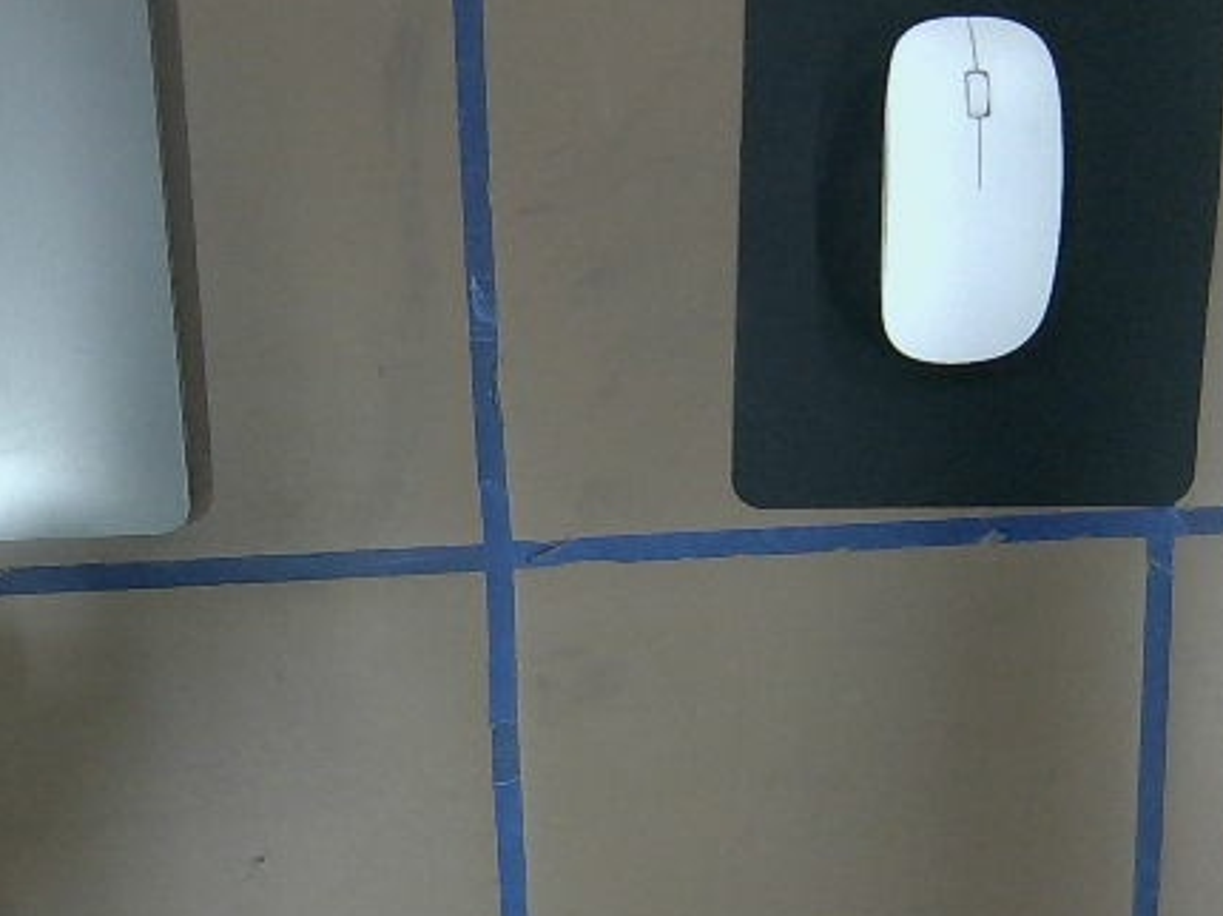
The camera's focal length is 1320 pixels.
Q: How much is the width of the mouse? In cm, please. Reply in plain English.
A: Looks like 5.8 centimetres.
Q: How long does the mouse measure from end to end? In cm, please. Reply in plain English.
A: Around 11.1 centimetres long.
Q: What's the z-distance of the mouse from the camera? In cm, please. Reply in plain English.
A: The mouse sits about 42.9 centimetres away.
